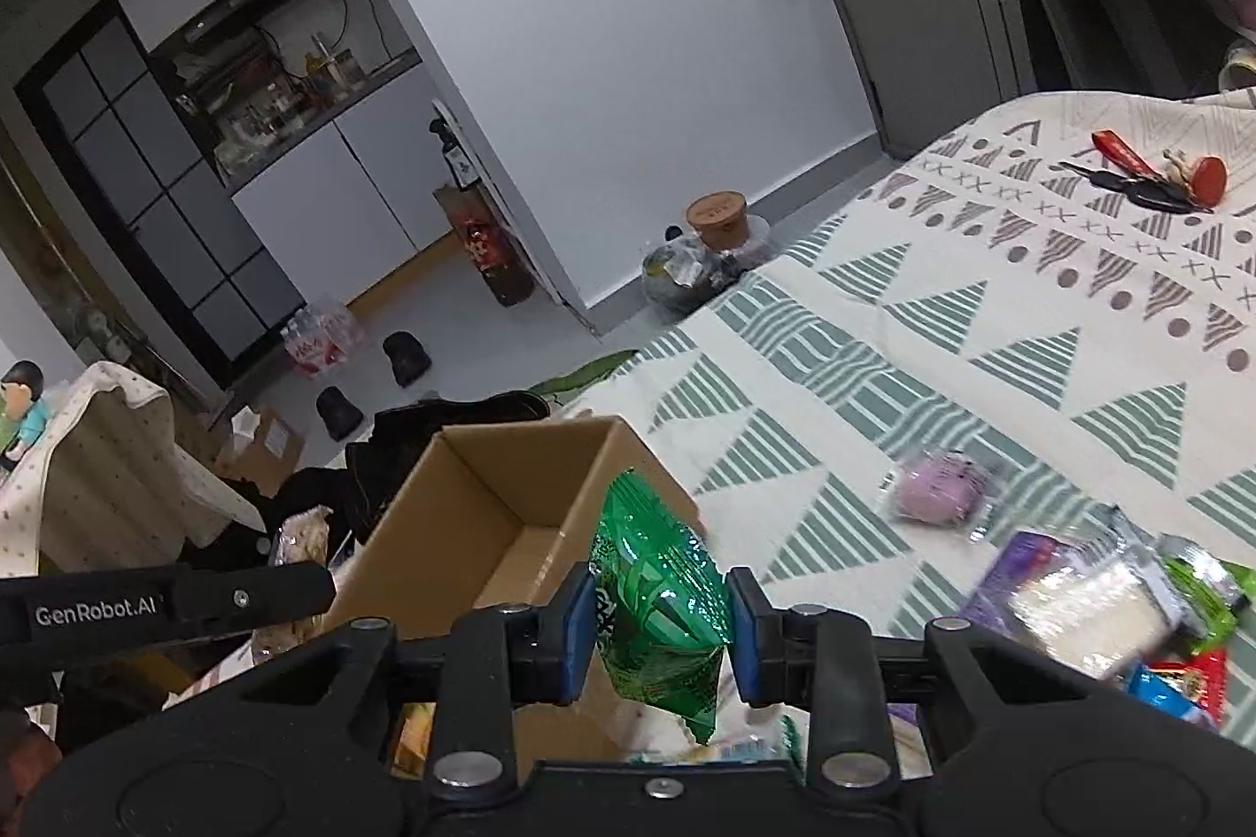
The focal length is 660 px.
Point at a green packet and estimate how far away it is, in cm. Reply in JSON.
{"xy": [662, 601], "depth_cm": 12.6}
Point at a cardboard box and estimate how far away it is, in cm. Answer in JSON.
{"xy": [490, 522], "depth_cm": 43.2}
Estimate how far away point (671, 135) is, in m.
1.420
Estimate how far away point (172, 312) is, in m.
2.470
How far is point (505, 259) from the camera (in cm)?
180.7
